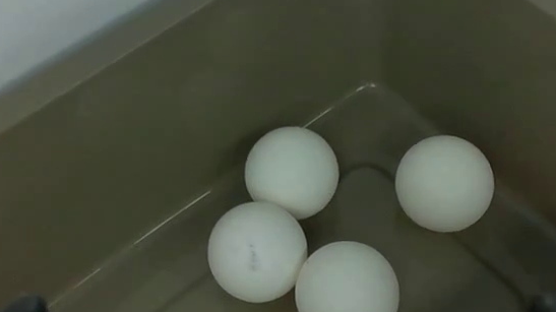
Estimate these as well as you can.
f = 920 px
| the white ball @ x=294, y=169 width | 39 mm. |
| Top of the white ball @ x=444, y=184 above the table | 62 mm. |
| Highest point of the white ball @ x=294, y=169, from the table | 59 mm. |
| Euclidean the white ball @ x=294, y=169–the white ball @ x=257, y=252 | 41 mm. |
